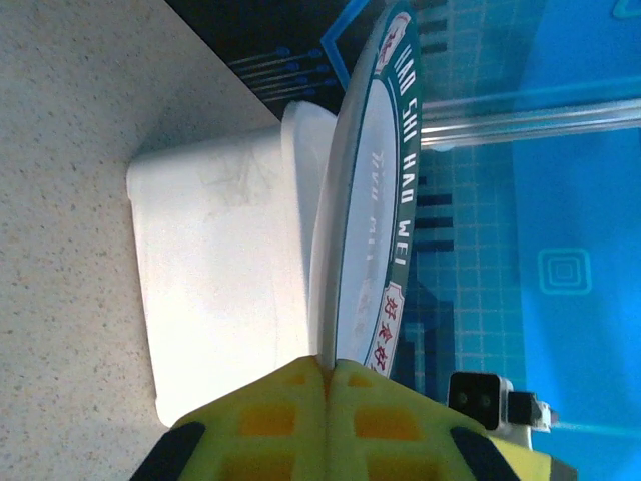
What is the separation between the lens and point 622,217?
0.62 meters

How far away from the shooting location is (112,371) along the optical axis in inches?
13.31

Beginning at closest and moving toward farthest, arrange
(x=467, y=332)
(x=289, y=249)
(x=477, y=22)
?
(x=289, y=249) < (x=477, y=22) < (x=467, y=332)

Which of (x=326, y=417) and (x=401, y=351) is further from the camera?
(x=401, y=351)

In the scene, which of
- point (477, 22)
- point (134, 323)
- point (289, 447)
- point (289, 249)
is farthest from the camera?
point (477, 22)

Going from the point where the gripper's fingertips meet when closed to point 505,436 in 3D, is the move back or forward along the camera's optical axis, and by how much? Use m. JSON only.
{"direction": "forward", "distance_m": 0.174}

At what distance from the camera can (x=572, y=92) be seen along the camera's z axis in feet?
2.00

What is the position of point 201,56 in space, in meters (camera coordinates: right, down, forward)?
(-0.148, -0.229, 0.483)

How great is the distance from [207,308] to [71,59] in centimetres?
22.9

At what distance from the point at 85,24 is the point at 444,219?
0.59 m

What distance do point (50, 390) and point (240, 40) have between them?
0.43m

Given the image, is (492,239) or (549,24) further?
(492,239)

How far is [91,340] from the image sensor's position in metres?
0.32

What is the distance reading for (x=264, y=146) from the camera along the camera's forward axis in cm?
29.8

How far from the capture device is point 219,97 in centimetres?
52.1

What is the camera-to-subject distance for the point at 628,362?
0.59m

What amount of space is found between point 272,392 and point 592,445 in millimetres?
733

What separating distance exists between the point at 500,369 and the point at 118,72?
0.68 metres

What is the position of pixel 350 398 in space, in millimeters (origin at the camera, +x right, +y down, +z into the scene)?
(5, 29, 71)

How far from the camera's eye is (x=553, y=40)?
49.1 cm

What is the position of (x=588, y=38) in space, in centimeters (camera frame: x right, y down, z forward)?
(34.0, -25.6, 49.0)

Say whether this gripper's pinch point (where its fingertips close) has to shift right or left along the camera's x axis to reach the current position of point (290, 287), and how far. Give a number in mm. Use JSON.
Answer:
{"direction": "left", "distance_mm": 24}

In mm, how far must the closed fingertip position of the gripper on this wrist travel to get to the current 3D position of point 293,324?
208

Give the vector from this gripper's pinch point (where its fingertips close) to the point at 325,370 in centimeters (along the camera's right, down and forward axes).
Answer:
(0.0, -0.7, -1.0)

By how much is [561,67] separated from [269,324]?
54.7 centimetres

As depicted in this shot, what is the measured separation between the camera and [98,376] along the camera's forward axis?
0.33 metres
